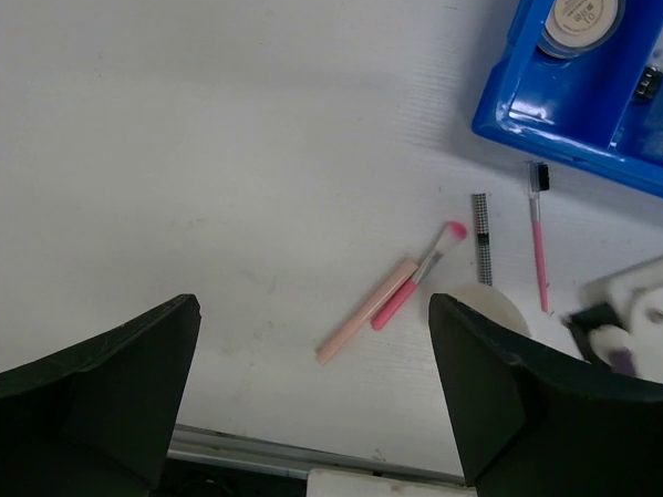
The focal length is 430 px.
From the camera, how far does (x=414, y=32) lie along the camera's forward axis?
0.361 metres

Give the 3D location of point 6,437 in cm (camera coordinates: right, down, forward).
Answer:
(-4.7, 2.7, 6.1)

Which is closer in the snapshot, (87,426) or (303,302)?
(87,426)

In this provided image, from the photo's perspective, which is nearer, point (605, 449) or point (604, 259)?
point (605, 449)

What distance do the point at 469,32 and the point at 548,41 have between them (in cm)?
6.2

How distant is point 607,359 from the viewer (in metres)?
0.178

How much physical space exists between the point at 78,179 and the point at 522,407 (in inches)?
17.04

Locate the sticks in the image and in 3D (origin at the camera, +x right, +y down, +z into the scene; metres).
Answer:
[413,280], at (0.074, 0.029, 0.391)

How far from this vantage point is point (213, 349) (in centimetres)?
42.1

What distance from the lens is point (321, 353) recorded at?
0.412 meters

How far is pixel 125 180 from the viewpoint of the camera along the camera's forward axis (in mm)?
398

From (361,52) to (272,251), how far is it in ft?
0.620

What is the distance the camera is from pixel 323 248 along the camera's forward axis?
1.302 ft

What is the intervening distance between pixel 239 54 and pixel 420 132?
169mm

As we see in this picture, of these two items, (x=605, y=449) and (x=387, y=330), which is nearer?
(x=605, y=449)

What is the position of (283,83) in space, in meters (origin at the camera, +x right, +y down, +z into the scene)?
(-0.041, -0.142, 0.374)

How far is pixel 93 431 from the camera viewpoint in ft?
0.272

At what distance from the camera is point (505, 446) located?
8.5 centimetres
